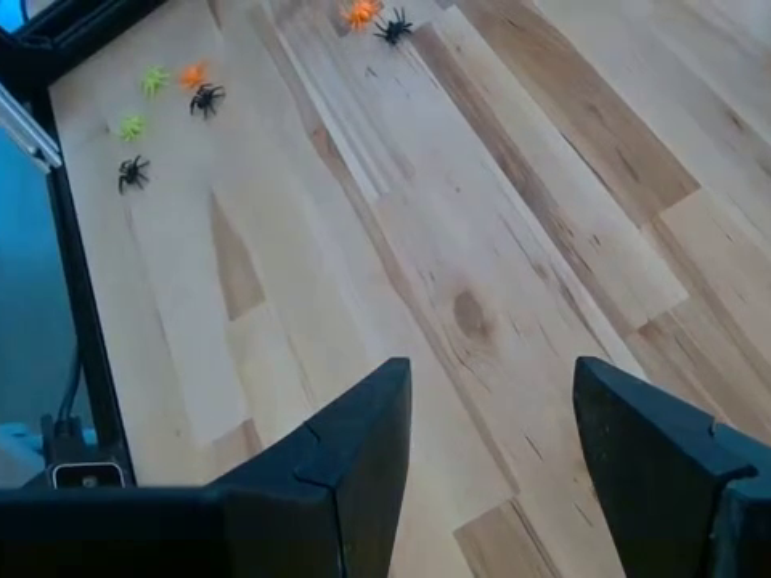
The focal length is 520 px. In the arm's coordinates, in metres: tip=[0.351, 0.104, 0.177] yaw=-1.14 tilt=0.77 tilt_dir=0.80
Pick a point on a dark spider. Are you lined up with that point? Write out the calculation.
Dark spider: pixel (397, 26)
Going straight down, the gripper lands at: (586, 437)
Gap right in the picture ~ -0.116 m
Gap up in the picture ~ 0.310 m
Picture right, in the arm's axes = (cos(yaw), sin(yaw)) = (cos(-1.14), sin(-1.14)) = (0.418, -0.909)
Picture up, in the arm's axes = (-sin(yaw), cos(yaw)) = (0.909, 0.418)
Move = gap right * picture right + gap up * picture up = -0.116 * (0.418, -0.909) + 0.310 * (0.909, 0.418) = (0.233, 0.235) m
Goal = tip + move = (0.351, 0.104) + (0.233, 0.235) = (0.584, 0.339) m
Length of the move = sqrt(0.233**2 + 0.235**2) = 0.331 m
Lined up (within 0.02 m)? 0.331 >= 0.02, so no
